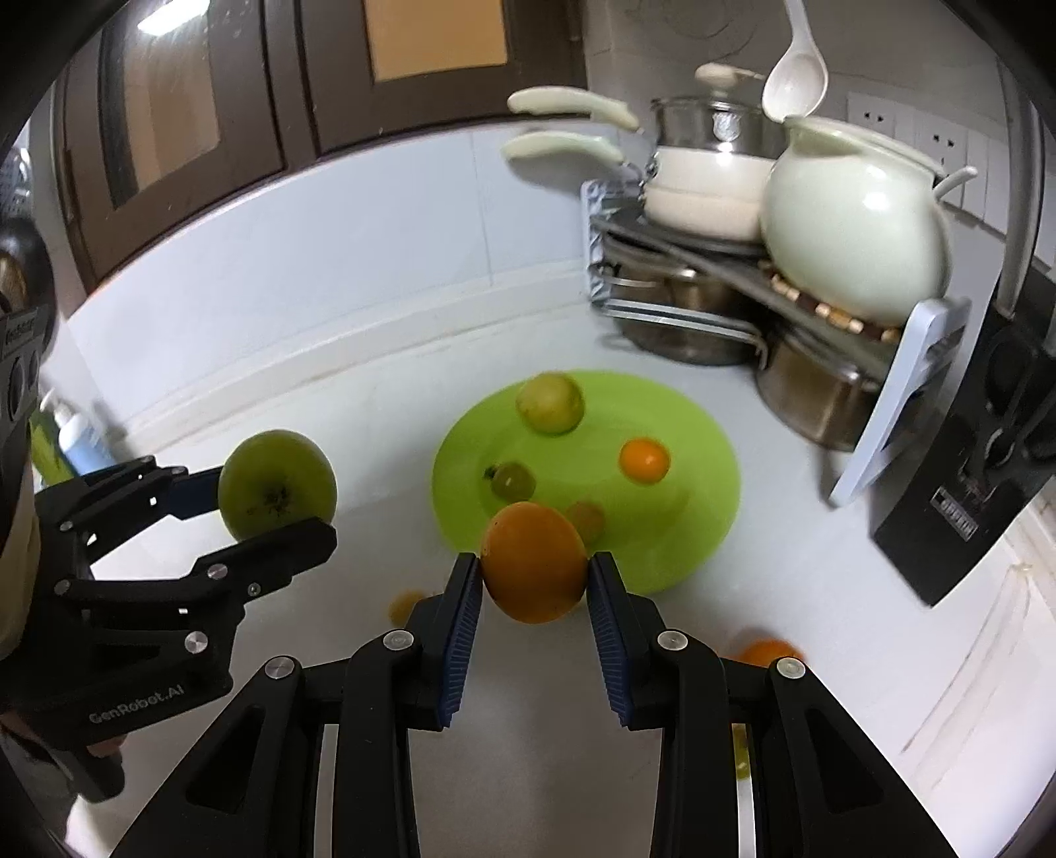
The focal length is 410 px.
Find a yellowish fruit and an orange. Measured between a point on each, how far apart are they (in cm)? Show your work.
Yellowish fruit: pixel (552, 406), depth ≈ 30.2 cm
Orange: pixel (533, 555), depth ≈ 11.0 cm
Gap in the image plane ≈ 6.4 cm
Depth gap = 30.2 - 11.0 = 19.2 cm
Total distance = sqrt(gap in the image plane^2 + depth gap^2) = sqrt(6.4^2 + 19.2^2) = 20.2 cm
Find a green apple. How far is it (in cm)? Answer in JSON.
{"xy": [276, 480], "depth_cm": 11.8}
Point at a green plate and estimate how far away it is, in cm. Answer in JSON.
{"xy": [661, 528], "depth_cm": 25.1}
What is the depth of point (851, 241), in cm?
16.0
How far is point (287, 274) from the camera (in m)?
0.370
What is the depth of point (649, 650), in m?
0.074
